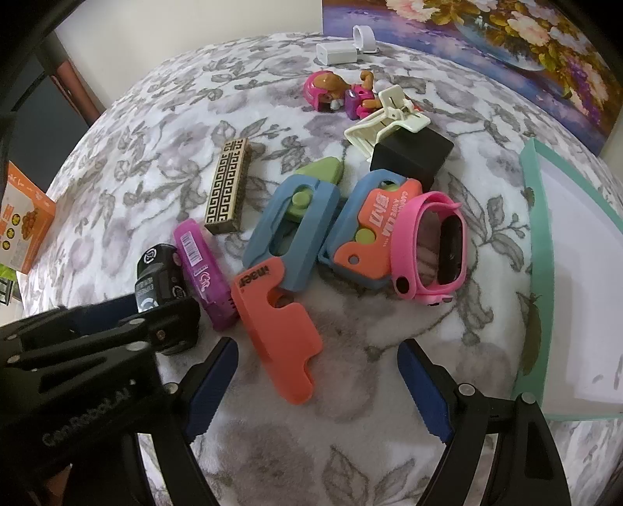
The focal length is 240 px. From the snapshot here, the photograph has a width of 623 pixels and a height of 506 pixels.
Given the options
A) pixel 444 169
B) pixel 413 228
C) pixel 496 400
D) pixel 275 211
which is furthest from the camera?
pixel 444 169

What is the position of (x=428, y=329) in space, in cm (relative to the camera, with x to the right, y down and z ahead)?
(6.3, 3.1, 12.0)

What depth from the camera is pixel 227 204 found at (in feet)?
0.457

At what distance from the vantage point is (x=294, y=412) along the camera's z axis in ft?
0.369

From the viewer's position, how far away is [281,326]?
0.353 feet

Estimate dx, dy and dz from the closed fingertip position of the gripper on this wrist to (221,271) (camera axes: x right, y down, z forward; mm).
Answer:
(-59, -38, 12)

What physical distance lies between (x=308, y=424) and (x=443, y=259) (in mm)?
119

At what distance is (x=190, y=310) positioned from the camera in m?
0.112

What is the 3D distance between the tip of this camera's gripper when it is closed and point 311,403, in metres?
0.036

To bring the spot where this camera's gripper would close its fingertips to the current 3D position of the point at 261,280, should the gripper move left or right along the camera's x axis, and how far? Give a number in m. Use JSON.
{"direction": "left", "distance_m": 0.027}

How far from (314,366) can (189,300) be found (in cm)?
7.5

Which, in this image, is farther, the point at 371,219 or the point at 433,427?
the point at 371,219

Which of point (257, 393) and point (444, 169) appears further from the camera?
point (444, 169)

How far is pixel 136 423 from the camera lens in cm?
4.7

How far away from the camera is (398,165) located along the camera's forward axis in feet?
0.421

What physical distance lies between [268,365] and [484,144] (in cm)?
25.1

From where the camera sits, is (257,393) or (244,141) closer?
(257,393)

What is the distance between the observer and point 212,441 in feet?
0.352

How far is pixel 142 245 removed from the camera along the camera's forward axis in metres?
0.154

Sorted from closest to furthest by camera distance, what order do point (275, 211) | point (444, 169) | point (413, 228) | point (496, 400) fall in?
point (496, 400), point (413, 228), point (275, 211), point (444, 169)

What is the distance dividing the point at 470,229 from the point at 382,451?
148 mm

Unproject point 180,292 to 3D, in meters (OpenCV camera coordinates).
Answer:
(-0.078, 0.010, 0.122)

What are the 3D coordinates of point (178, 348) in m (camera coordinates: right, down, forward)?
(-0.078, 0.042, 0.115)

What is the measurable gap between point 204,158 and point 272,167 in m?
0.069

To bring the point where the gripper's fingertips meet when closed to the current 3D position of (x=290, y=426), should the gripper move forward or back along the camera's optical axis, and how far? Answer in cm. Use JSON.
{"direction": "back", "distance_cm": 1.9}

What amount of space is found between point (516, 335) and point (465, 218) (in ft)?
0.288

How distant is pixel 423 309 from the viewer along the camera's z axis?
0.124 metres
